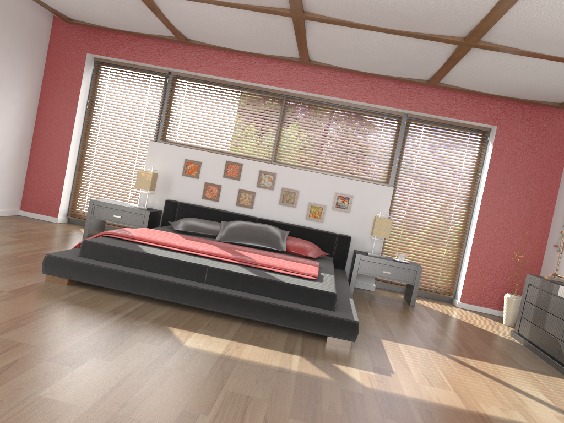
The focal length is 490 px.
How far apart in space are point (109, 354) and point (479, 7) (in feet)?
10.1

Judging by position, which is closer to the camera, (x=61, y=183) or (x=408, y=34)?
(x=408, y=34)

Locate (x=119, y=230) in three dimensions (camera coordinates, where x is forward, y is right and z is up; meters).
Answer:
(3.91, -1.30, -0.15)

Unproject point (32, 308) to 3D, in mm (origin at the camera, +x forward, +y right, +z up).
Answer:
(2757, -1410, -549)

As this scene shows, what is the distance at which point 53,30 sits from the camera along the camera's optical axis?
234 inches

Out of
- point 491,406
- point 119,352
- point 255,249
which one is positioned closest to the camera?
point 119,352

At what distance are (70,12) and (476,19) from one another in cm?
408

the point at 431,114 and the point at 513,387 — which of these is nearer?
the point at 513,387

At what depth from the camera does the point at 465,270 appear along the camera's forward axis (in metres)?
5.62

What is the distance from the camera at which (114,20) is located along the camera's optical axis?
508 centimetres

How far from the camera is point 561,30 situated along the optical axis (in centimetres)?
325

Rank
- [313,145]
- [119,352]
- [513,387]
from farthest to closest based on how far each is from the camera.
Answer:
1. [313,145]
2. [513,387]
3. [119,352]

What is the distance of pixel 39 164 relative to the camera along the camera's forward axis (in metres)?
6.01

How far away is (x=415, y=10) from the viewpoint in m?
3.37

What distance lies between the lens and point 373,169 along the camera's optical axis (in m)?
5.88

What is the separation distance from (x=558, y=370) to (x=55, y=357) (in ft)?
11.3

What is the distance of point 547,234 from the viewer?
549 centimetres

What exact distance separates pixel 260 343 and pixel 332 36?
2.80 m

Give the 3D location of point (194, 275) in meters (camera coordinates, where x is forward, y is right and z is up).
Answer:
(3.41, -0.61, -0.44)

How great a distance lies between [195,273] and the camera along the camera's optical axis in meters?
3.41

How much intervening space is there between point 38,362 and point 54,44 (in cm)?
500

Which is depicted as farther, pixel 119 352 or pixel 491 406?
pixel 491 406

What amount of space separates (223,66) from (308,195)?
183 cm
